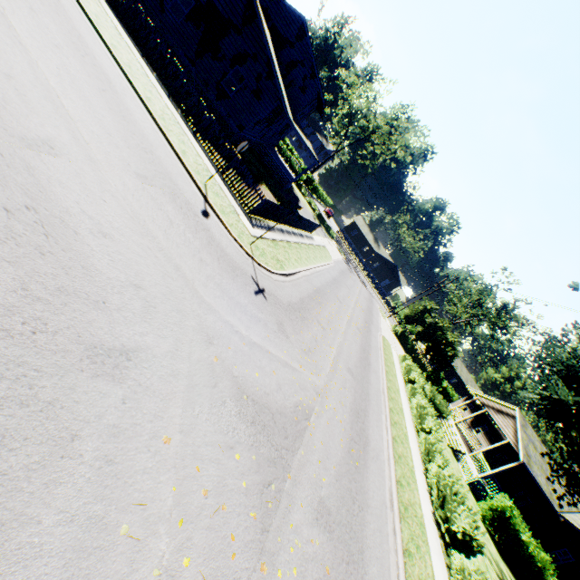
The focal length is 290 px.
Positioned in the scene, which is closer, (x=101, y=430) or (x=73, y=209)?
(x=101, y=430)

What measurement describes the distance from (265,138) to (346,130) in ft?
121

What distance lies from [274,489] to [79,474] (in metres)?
3.60

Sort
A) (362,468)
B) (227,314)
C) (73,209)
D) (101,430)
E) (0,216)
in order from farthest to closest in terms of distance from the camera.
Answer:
(362,468)
(227,314)
(73,209)
(0,216)
(101,430)

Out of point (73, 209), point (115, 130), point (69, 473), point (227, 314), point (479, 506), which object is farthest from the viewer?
point (479, 506)

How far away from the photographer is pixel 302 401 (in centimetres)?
847

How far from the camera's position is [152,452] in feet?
13.4

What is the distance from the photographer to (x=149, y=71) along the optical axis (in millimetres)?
13914

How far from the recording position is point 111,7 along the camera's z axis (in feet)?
47.9

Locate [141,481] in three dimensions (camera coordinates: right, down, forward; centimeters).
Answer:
(-192, 248, 375)

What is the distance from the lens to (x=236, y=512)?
4.64 meters

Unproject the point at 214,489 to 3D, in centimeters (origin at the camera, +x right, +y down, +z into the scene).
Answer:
(-119, 313, 454)

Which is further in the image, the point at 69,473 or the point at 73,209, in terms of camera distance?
the point at 73,209

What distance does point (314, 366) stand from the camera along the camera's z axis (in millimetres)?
10711

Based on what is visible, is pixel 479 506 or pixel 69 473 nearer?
pixel 69 473

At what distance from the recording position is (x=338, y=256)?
124 feet

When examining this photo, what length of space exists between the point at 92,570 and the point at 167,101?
16.3m

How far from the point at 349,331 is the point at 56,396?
16774 millimetres

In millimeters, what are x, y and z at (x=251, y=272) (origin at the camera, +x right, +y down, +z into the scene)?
(-1420, -652, 10695)

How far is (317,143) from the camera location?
77500 millimetres

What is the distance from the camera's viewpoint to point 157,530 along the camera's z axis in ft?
11.8

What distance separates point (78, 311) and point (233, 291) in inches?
182

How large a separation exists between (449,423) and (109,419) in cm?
3409
